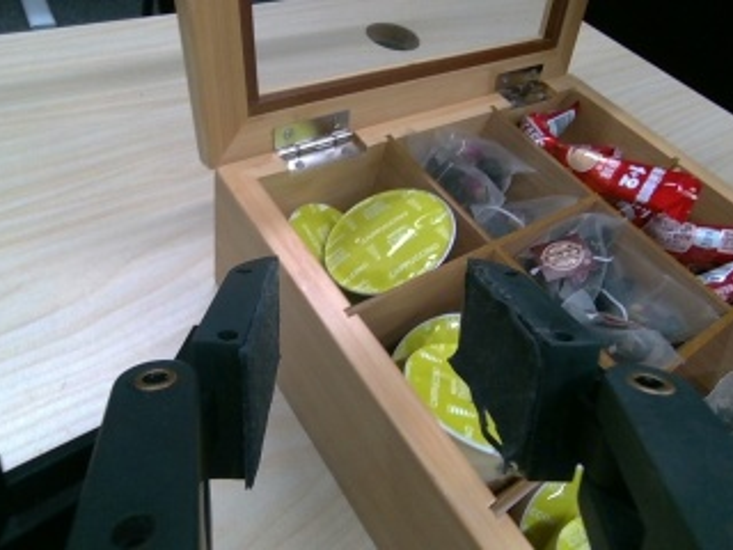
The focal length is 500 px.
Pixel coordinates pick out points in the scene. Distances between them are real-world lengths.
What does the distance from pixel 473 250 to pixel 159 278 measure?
150 millimetres

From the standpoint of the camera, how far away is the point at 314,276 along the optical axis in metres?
0.166

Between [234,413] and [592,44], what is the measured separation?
1.859 ft

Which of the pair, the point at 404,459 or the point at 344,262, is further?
the point at 344,262

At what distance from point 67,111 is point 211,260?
15.1 centimetres

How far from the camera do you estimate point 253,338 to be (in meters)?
0.079

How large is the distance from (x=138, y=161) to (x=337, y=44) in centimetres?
21.6

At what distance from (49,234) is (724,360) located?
1.017 ft

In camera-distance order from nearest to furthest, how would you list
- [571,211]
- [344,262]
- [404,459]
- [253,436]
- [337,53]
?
[253,436] → [404,459] → [344,262] → [571,211] → [337,53]

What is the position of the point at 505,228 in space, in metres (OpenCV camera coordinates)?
(0.057, -0.019, 0.210)

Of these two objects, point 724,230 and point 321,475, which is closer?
point 321,475

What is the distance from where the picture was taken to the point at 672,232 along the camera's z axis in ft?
0.759

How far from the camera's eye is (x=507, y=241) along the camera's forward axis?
0.655ft

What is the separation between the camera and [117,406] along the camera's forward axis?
0.062 m

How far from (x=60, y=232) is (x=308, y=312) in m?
0.160

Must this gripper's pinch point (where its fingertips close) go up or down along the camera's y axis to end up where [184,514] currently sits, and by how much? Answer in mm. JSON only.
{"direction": "down", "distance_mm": 17}

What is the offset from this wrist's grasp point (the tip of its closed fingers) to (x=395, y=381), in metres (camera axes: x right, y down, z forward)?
(0.007, 0.025, 0.036)

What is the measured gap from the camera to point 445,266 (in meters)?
0.184

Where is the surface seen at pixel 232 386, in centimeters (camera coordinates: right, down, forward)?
(-2.0, 1.7, 7.4)

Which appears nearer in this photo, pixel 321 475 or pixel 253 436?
pixel 253 436

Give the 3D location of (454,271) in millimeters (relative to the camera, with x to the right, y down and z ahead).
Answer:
(32, -1, 187)

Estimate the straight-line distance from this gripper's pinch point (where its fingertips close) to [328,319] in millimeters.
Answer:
47

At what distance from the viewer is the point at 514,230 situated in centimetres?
21.1

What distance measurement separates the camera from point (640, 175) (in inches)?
8.90

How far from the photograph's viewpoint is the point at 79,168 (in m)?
0.270

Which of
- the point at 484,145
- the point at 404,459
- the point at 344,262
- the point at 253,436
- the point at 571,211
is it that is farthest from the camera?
the point at 484,145

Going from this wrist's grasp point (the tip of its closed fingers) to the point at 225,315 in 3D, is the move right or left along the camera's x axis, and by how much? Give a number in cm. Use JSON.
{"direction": "left", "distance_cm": 2.5}
